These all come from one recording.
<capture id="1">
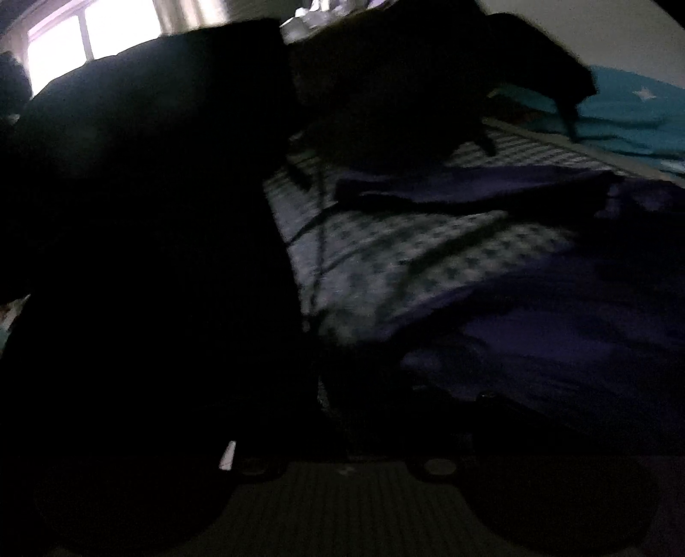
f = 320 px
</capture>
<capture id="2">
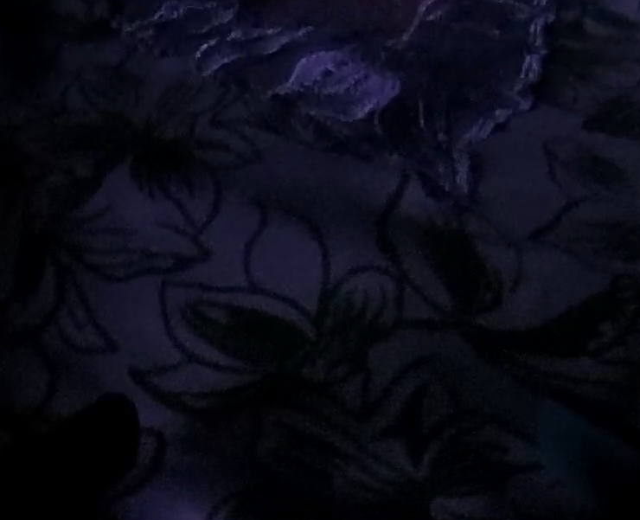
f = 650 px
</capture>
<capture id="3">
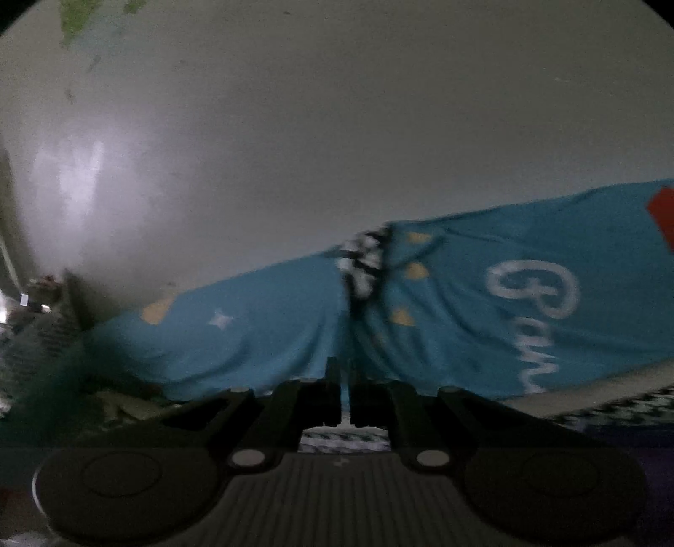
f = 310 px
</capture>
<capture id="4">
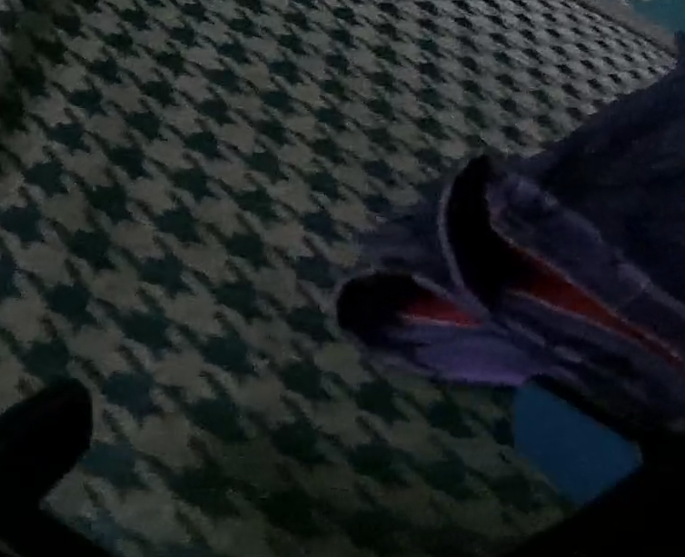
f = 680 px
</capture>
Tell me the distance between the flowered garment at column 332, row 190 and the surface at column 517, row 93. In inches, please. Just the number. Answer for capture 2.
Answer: 4.2
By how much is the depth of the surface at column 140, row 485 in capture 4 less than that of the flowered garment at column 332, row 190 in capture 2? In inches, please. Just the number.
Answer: 1.8
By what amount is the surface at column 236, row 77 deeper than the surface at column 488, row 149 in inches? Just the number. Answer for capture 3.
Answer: 1.6
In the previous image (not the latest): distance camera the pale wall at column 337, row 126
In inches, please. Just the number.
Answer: 12.1
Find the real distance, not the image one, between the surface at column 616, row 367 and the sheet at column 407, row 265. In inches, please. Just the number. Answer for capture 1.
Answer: 6.7
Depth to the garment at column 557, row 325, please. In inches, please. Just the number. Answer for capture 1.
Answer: 6.2
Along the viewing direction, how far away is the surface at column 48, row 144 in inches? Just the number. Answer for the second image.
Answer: 8.8
